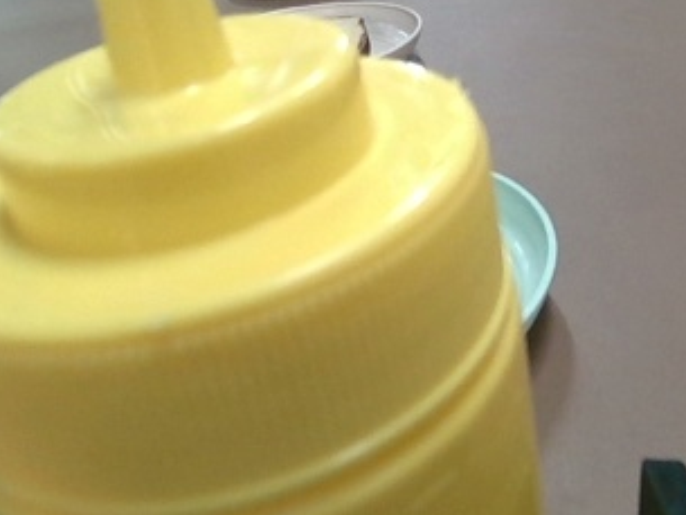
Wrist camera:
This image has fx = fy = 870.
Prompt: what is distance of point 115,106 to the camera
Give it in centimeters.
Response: About 8.5 centimeters

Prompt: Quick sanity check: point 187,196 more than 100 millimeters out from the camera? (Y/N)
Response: N

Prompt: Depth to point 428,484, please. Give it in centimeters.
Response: About 9.3 centimeters

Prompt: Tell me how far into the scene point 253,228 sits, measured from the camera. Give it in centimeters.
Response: About 8.1 centimeters

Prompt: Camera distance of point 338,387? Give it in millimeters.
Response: About 83 millimeters

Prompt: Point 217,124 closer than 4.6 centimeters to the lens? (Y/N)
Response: N

